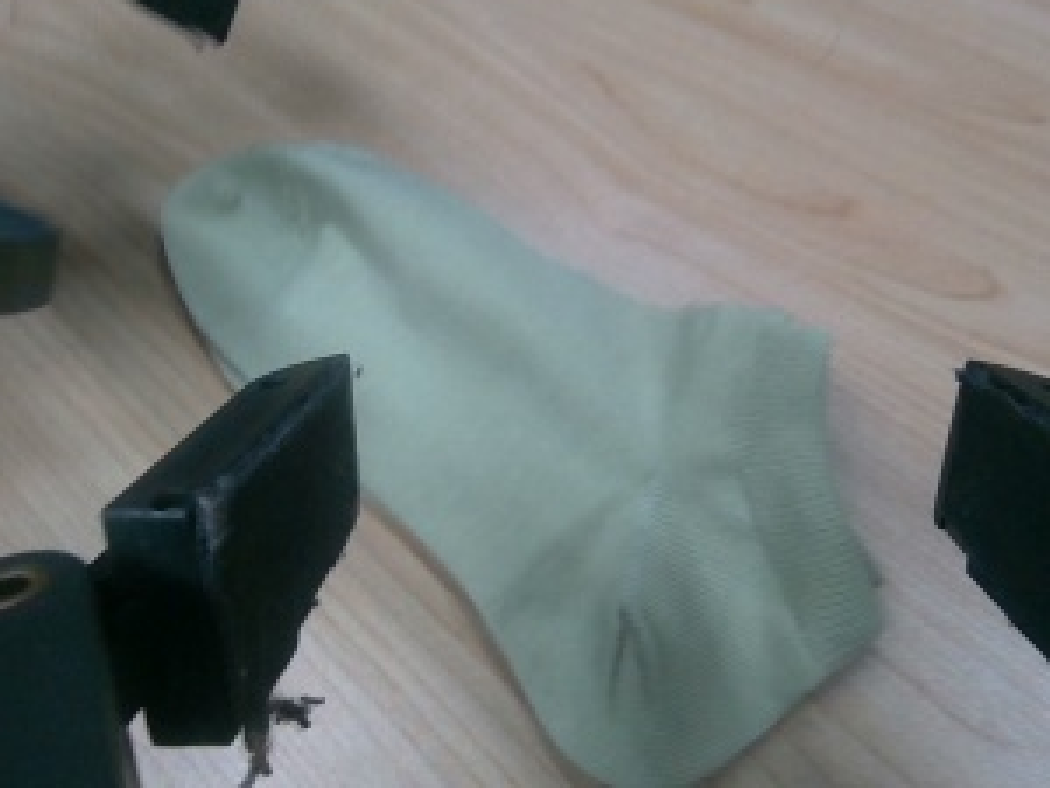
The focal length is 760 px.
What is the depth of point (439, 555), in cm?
16.5
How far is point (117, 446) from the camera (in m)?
0.187
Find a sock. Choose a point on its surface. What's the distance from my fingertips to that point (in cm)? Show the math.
Where the fingertips would meet: pixel (633, 411), depth ≈ 11.2 cm
Sock: pixel (593, 429), depth ≈ 16.5 cm
Forward = object depth - fingertip depth = 16.5 - 11.2 = 5.3 cm
Right of the fingertips ≈ -0.4 cm
Down from the fingertips ≈ 0.7 cm
Straight-line distance = sqrt(forward^2 + right^2 + down^2) = sqrt(5.3^2 + (-0.4)^2 + 0.7^2) = 5.4 cm
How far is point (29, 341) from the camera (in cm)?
20.5
